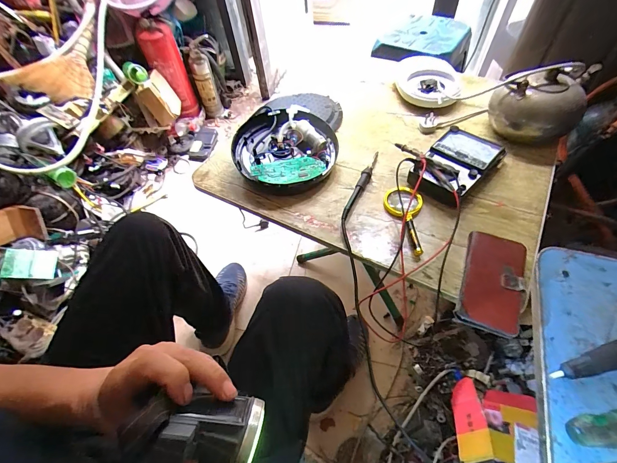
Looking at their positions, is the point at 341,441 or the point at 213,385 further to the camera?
the point at 341,441

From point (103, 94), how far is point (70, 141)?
0.250 meters

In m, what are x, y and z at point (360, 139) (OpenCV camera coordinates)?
(0.123, -0.216, 0.727)

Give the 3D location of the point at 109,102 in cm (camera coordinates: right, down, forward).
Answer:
(-77.8, -50.5, 121.6)

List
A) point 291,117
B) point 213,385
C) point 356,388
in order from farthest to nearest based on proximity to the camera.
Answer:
point 356,388, point 291,117, point 213,385

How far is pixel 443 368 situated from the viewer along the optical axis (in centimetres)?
75.2

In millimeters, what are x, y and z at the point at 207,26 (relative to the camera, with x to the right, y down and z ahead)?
(-542, -1096, 1665)

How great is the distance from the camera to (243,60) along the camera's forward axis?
180.6cm

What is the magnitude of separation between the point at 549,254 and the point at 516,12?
860mm

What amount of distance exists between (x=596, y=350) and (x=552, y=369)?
2.38 inches

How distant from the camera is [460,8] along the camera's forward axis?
137.0 centimetres

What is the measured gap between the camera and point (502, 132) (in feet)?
2.132

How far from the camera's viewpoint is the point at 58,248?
3.482 feet

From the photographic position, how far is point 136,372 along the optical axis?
25.1cm

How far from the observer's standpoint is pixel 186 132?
1.501 m

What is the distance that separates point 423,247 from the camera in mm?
530

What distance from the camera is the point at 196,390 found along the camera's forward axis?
0.898 feet

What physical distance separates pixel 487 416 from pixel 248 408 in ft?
1.800

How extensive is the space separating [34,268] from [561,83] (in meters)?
1.472

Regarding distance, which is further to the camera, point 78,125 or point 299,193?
point 78,125

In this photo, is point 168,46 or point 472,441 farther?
point 168,46

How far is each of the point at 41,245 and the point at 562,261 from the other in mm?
1409

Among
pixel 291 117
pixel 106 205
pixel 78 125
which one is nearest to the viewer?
pixel 291 117
